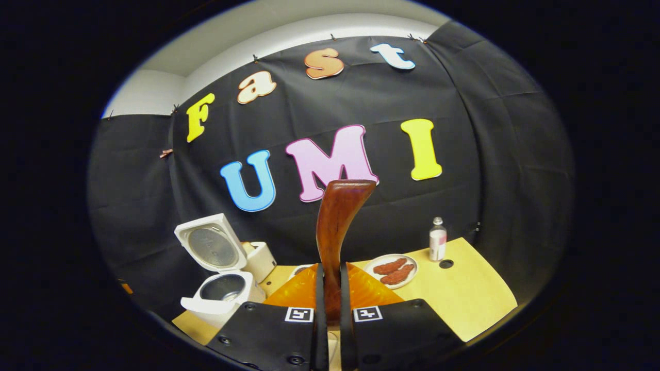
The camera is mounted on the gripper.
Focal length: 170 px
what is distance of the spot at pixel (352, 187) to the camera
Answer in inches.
4 inches
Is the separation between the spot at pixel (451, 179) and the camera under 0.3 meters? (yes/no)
No
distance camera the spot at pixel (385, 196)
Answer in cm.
69 centimeters
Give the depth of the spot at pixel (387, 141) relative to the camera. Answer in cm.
65 centimeters
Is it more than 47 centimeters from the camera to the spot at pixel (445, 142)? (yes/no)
Yes
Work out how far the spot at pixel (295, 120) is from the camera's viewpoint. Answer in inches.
28 inches
